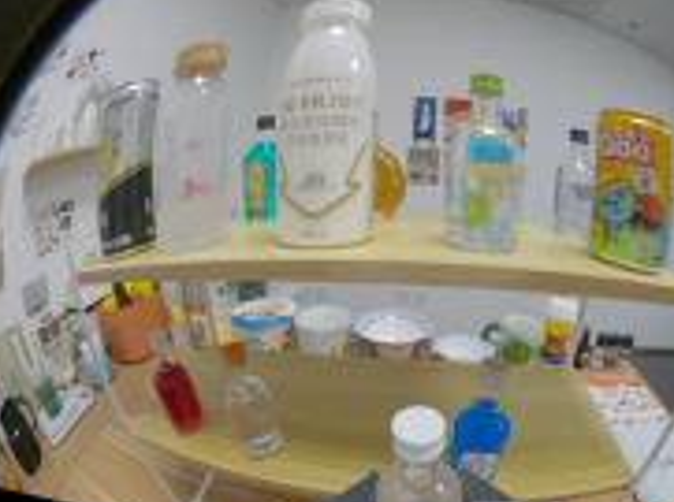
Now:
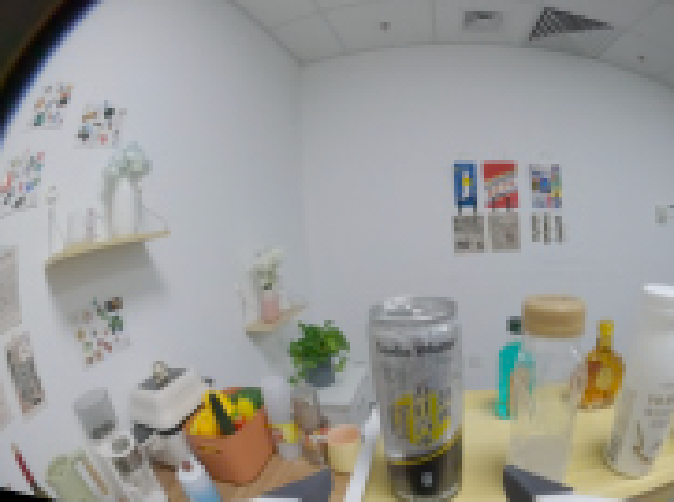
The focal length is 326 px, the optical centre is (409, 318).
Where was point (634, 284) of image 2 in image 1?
hidden
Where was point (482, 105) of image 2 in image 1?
[453, 47]
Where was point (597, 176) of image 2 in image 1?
[568, 126]
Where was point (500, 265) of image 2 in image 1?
hidden
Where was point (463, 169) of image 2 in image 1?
[424, 103]
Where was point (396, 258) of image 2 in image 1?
hidden
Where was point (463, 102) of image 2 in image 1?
[434, 42]
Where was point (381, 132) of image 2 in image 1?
hidden
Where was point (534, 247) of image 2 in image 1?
hidden
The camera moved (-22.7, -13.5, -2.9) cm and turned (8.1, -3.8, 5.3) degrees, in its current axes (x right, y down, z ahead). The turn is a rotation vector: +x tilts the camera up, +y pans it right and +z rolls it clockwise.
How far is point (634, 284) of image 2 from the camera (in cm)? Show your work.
In image 1: hidden, so can't triangulate
Depth by eye ≈ 187.6 cm
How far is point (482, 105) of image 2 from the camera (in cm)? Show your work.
In image 1: (453, 47)
Lens distortion: too large to triangulate
Depth by eye ≈ 165.8 cm
